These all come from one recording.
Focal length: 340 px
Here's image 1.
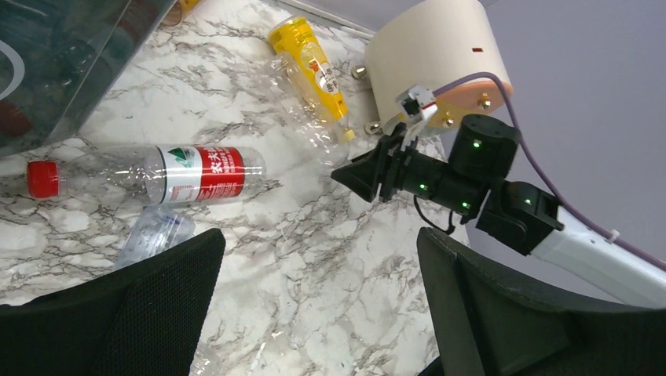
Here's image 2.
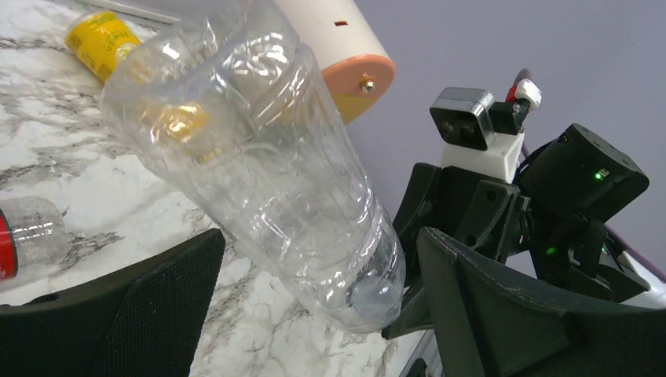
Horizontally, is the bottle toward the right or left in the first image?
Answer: left
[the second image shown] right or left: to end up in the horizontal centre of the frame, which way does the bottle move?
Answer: right
